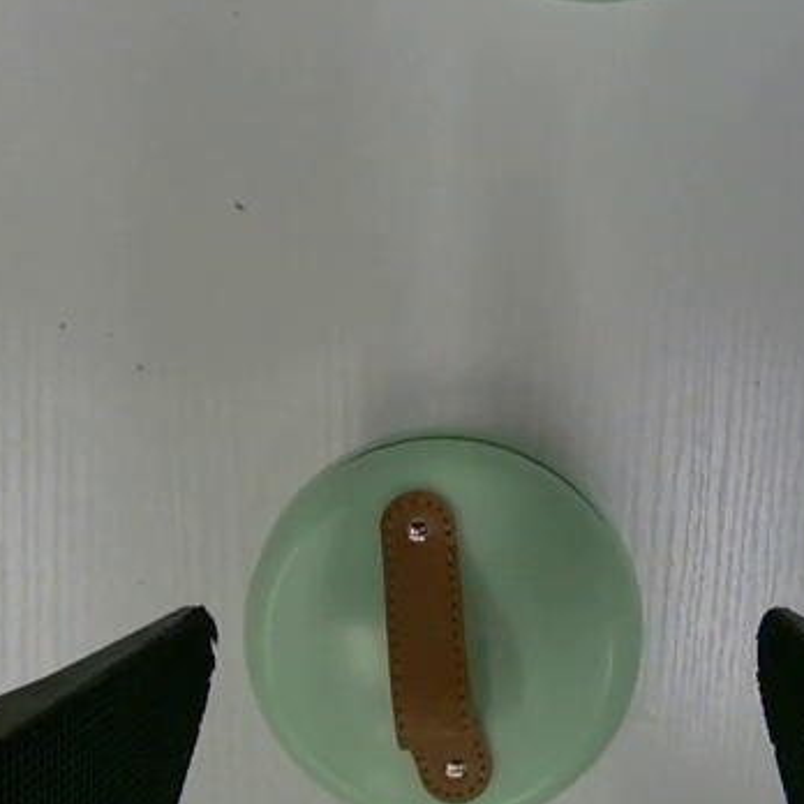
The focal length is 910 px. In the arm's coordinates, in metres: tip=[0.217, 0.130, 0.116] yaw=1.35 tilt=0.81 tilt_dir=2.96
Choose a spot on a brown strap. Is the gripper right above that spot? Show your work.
Brown strap: at (437, 721)
Spot straight below the gripper: (492, 558)
Error right in the image ≈ -0.012 m
Error up in the image ≈ -0.037 m
Image right, in the arm's axes = (cos(yaw), sin(yaw)) = (cos(1.35), sin(1.35)) = (0.219, 0.976)
Image up, in the arm's axes = (-sin(yaw), cos(yaw)) = (-0.976, 0.219)
Move = error right × image right + error up × image up = -0.012 × (0.219, 0.976) + (-0.037) × (-0.976, 0.219) = (0.033, -0.020) m
Goal = tip + move = (0.217, 0.130) + (0.033, -0.020) = (0.250, 0.110) m
Length of the move = √(0.033² + (-0.020)²) = 0.039 m
Lined up (within 0.02 m)? 0.039 ≥ 0.02, so no
